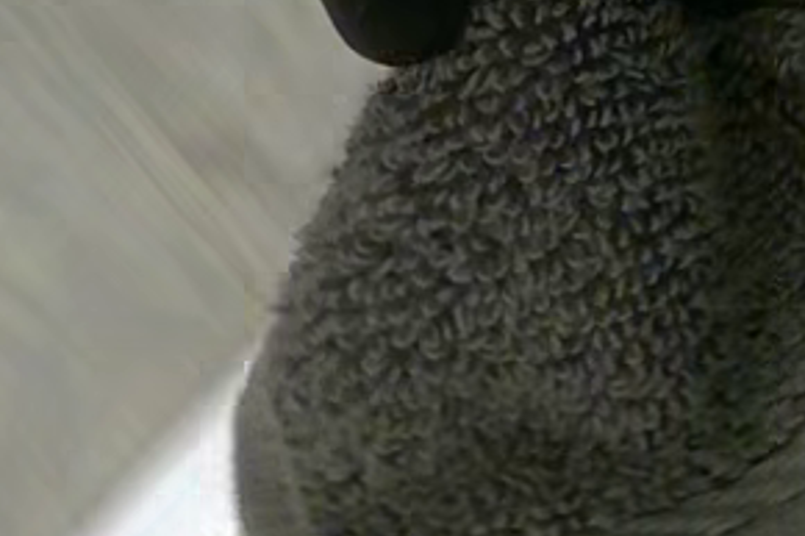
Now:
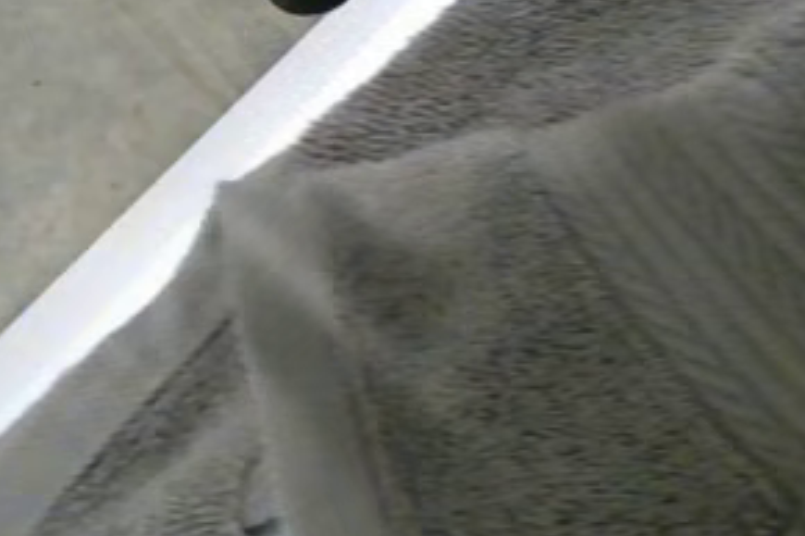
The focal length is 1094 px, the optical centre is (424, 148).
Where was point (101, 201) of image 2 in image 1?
[166, 421]
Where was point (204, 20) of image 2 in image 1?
[269, 236]
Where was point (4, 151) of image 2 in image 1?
[76, 375]
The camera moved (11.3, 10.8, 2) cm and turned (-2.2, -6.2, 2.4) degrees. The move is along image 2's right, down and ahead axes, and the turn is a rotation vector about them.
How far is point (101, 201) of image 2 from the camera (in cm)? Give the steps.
Same point in image 1: (166, 421)
Lens distortion: small
Corrected for the turn = (166, 421) rotated by (2.2, 6.2, -2.4) degrees = (300, 380)
Shift in x = 300 - 101 = 199 px
Pixels from centre = 300 - 424 = -124 px
Depth = (focal length × move right - pixels from centre × move ahead) / shift = (1094 × 11.3 - (-124) × 2) / 199 = (12362.2 - (-248)) / 199 = 12610.2 / 199 = 63.4 cm
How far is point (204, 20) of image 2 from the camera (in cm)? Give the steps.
Same point in image 1: (269, 236)
Lens distortion: small
Corrected for the turn = (269, 236) rotated by (2.2, 6.2, -2.4) degrees = (391, 197)
Shift in x = 391 - 204 = 187 px
Pixels from centre = 391 - 424 = -33 px
Depth = (focal length × move right - pixels from centre × move ahead) / shift = (1094 × 11.3 - (-33) × 2) / 187 = (12362.2 - (-66)) / 187 = 12428.2 / 187 = 66.5 cm
